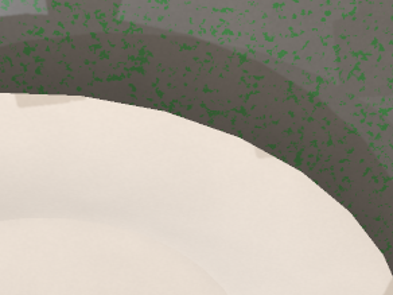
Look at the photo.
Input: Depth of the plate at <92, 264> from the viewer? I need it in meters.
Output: Close to 0.177 m.
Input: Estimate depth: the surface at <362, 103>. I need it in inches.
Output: Estimated at 6.4 in.
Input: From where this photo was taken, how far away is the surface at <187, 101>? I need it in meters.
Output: Close to 0.160 m.
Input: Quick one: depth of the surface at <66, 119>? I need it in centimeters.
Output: Roughly 14.3 cm from the viewpoint.
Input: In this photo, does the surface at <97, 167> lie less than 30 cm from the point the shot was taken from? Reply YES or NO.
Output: YES
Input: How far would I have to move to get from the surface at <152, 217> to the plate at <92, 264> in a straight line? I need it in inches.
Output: About 0.8 in, straight-line.
